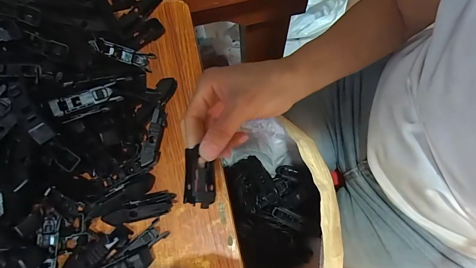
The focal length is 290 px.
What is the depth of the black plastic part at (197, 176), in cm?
23.7
